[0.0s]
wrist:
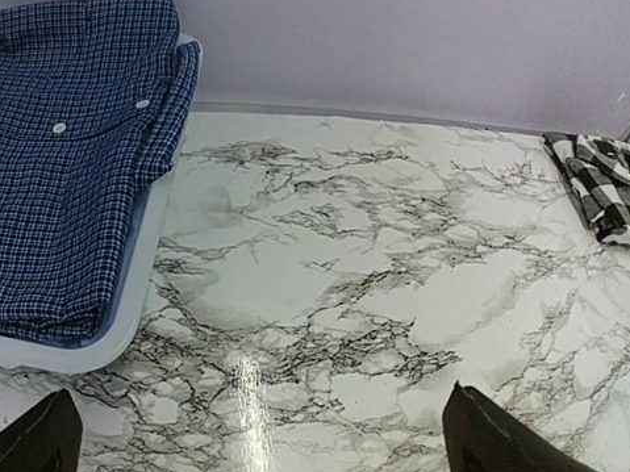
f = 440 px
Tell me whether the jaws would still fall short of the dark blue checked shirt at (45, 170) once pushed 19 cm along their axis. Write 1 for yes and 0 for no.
1
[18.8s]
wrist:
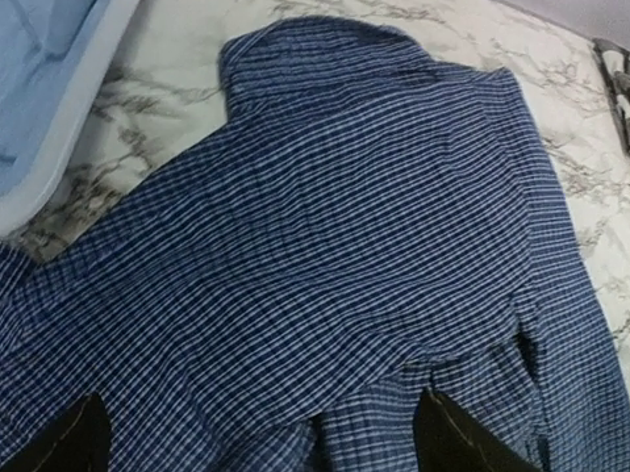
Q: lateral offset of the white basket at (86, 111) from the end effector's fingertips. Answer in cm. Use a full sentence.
Compared with the fingertips, the white basket at (86, 111) sits off to the side by 7.3 cm left.
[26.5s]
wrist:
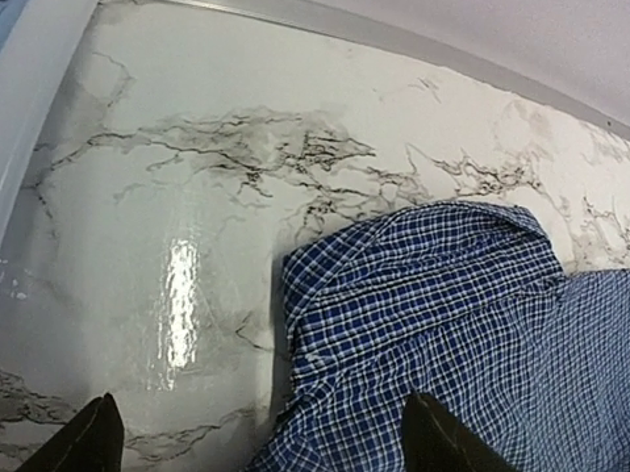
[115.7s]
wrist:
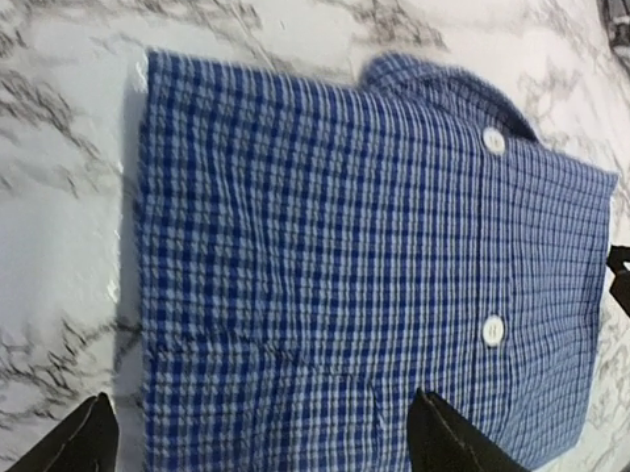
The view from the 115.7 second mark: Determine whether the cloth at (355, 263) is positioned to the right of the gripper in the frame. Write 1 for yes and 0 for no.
1
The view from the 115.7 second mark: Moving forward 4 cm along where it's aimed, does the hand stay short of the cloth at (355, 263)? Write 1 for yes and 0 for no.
1
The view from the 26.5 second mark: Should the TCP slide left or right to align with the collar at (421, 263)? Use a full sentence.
Measured against the claw, the collar at (421, 263) lies right.
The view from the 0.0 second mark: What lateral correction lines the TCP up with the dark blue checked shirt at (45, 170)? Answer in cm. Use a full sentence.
Compared with the fingertips, the dark blue checked shirt at (45, 170) sits off to the side by 17.9 cm left.
